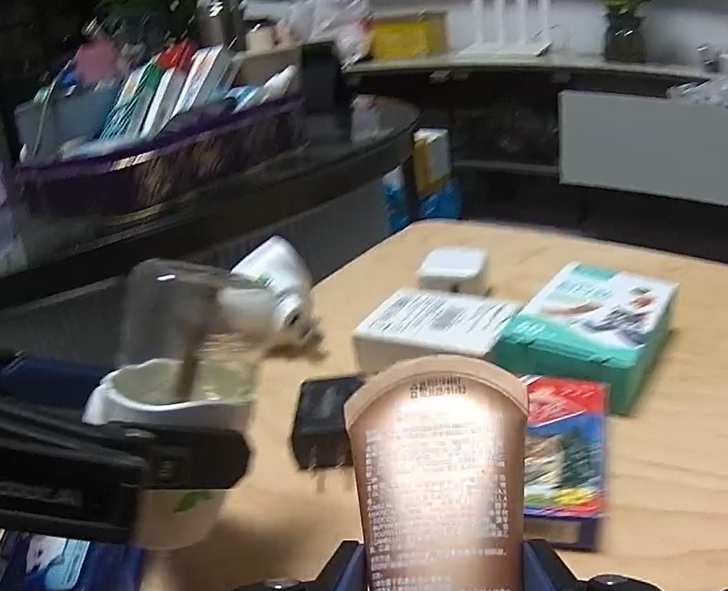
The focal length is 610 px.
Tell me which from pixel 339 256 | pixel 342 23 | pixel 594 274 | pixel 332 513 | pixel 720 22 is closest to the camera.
pixel 332 513

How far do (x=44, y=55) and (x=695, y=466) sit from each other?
3513 mm

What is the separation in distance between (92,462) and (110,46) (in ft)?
2.33

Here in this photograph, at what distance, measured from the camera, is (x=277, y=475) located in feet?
0.90

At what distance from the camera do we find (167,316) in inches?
6.91

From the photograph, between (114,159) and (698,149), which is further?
(698,149)

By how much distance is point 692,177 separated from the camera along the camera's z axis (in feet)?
3.72

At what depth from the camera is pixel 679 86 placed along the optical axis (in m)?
1.14

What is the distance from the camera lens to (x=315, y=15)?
159.5cm

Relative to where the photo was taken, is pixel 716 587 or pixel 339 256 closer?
pixel 716 587

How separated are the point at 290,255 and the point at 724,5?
1.53m

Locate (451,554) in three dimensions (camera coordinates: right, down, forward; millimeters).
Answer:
(17, 52, 115)

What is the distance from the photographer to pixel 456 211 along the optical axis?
152.2cm

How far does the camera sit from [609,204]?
1.62 metres

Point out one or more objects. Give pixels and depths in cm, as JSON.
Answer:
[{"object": "brown tube", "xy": [445, 532], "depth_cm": 11.6}]

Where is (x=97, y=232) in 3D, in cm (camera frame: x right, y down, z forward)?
(-22.1, -6.0, 47.8)

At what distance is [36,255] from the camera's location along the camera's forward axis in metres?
0.47

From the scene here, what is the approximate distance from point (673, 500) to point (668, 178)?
1.12m
